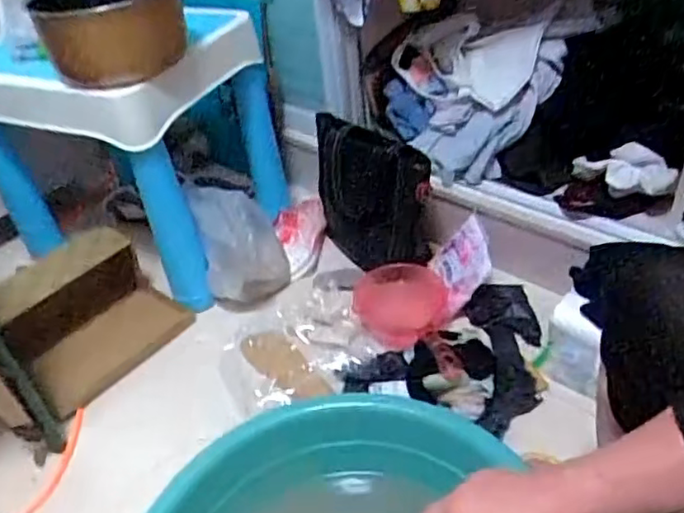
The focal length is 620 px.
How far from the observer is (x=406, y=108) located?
123.4 centimetres

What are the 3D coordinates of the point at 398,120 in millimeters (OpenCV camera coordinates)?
(111, -269, 1236)

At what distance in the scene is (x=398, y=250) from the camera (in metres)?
1.316

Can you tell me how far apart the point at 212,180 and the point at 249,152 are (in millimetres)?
114

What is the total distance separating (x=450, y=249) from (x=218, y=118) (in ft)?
2.019

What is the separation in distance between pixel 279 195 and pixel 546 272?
75.4 cm

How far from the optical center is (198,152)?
4.751 feet

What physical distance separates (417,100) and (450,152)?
156 millimetres

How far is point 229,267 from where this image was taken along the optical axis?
3.522 feet

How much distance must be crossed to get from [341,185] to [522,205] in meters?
0.351

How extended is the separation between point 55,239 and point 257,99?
54.6 cm

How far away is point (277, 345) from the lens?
1.022m

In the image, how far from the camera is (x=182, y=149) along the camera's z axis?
1438 mm

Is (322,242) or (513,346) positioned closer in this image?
(513,346)

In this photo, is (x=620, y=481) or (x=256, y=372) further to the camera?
(x=256, y=372)

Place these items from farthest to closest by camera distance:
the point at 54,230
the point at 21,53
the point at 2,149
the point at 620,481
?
the point at 54,230 → the point at 2,149 → the point at 21,53 → the point at 620,481

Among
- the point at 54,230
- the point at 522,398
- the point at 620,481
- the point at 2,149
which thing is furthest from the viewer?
the point at 54,230

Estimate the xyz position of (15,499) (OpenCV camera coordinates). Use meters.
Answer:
(-0.542, 0.403, 1.035)

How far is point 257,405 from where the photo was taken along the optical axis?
0.936 metres

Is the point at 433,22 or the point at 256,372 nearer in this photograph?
the point at 256,372

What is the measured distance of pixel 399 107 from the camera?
126.5cm

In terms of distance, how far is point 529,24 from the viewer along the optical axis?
3.821ft

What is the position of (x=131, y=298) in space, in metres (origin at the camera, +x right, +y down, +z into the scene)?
(-0.380, 0.075, 1.128)
